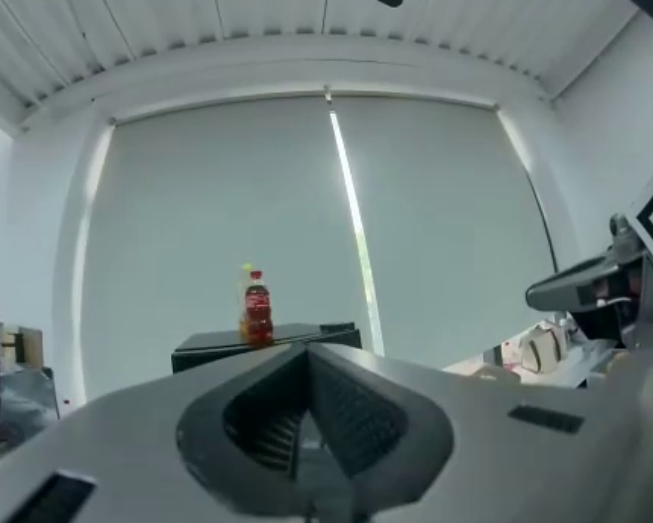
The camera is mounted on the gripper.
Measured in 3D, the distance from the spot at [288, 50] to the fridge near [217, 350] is 1.841 meters.
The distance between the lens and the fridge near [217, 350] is 0.417 meters.
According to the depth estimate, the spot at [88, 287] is 0.991 meters from the camera.
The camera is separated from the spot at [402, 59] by 1.372 meters.
